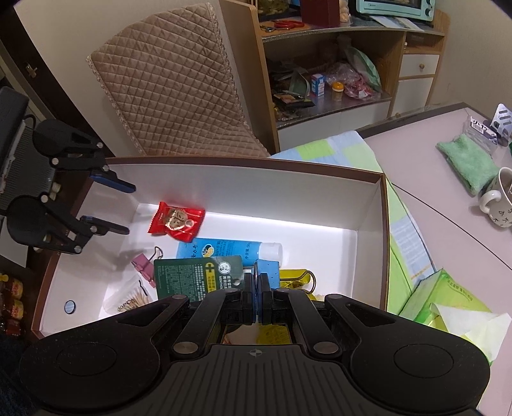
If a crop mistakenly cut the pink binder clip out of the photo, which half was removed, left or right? Left
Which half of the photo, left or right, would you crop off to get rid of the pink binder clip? Left
